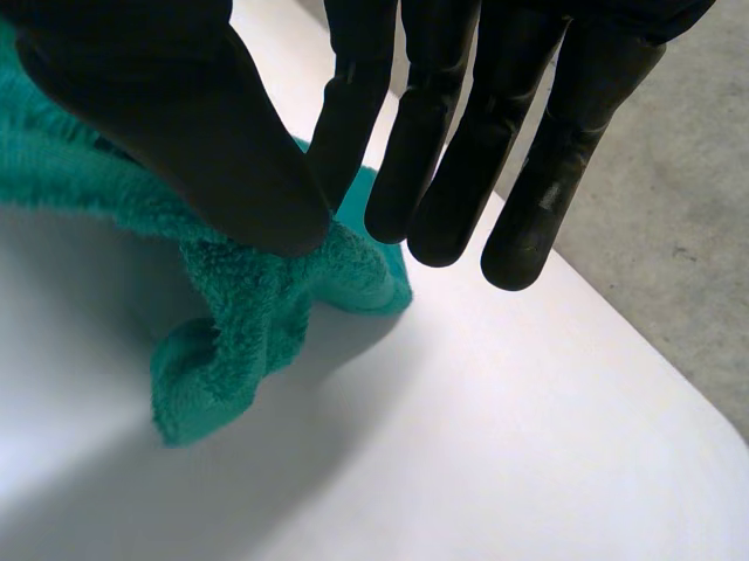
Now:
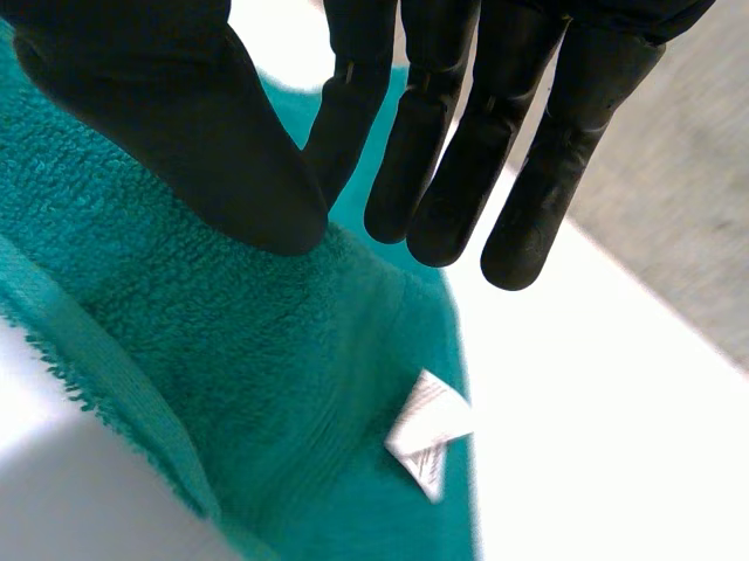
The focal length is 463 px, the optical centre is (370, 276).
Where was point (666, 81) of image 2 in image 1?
[634, 117]
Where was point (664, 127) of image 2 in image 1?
[631, 159]
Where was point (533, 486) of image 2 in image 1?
[475, 469]
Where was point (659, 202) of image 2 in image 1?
[625, 226]
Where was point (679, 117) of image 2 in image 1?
[644, 150]
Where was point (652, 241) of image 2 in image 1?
[618, 261]
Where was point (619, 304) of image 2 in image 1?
[583, 317]
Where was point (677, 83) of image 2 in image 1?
[643, 120]
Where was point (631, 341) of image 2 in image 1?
[589, 352]
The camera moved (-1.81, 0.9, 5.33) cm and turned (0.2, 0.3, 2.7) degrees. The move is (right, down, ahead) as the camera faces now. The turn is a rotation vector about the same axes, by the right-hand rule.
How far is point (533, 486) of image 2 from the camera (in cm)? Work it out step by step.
In image 1: (475, 469)
Lens distortion: small
Corrected for the turn = (475, 469) rotated by (-0.2, -0.3, -2.7) degrees = (482, 466)
Parallax in x = 482 - 533 = -51 px
Pixels from centre = 482 - 370 = 112 px
Depth = (focal length * move right - pixels from centre * move ahead) / parallax = (463 * (-1.81) - 112 * 5.33) / (-51) = (-838.03 - 596.96) / (-51) = -1434.99 / (-51) = 28.1 cm
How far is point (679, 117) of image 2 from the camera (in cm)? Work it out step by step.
In image 1: (644, 150)
Lens distortion: small
Corrected for the turn = (644, 150) rotated by (-0.2, -0.3, -2.7) degrees = (634, 139)
Parallax in x = 634 - 679 = -45 px
Pixels from centre = 634 - 370 = 264 px
Depth = (focal length * move right - pixels from centre * move ahead) / parallax = (463 * (-1.81) - 264 * 5.33) / (-45) = (-838.03 - 1407.12) / (-45) = -2245.15 / (-45) = 49.9 cm
